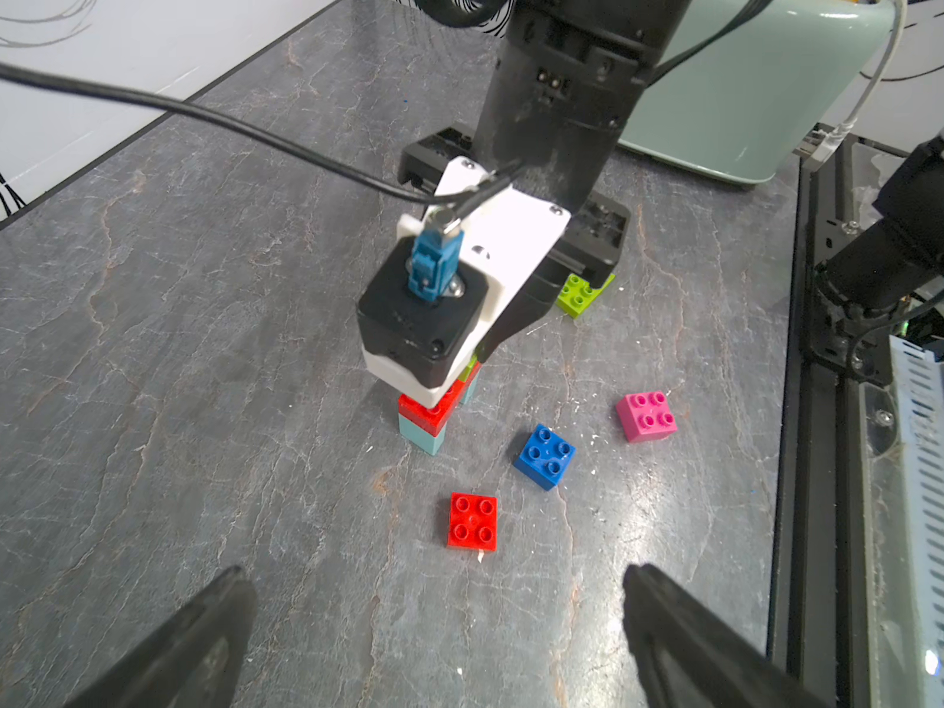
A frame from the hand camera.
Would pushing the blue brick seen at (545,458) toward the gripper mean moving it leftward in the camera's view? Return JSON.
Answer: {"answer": "yes"}
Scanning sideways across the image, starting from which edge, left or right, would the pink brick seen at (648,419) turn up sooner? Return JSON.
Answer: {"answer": "right"}
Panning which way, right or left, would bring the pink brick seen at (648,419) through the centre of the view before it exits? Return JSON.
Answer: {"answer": "right"}
